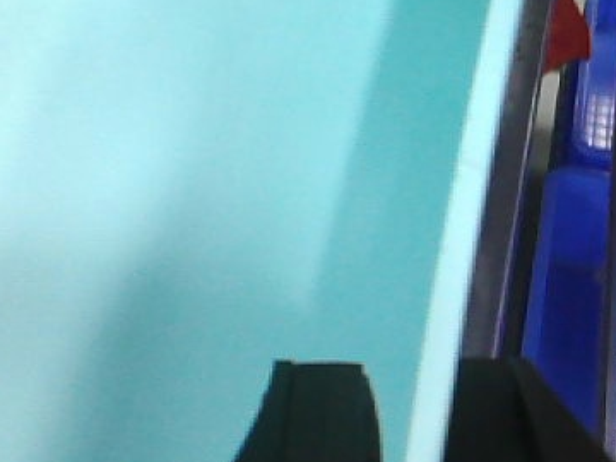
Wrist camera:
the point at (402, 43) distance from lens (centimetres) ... 22
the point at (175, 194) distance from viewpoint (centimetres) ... 22
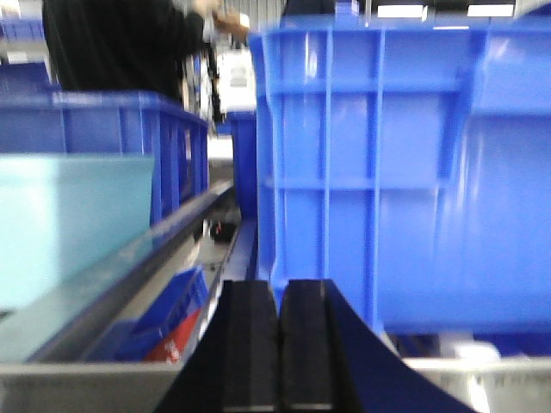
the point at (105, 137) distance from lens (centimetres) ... 50
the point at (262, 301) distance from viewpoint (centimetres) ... 10
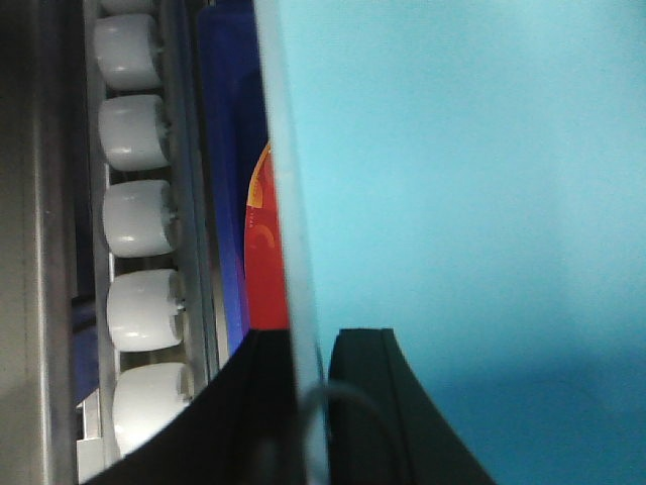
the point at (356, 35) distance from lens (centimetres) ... 20
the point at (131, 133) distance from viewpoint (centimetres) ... 24
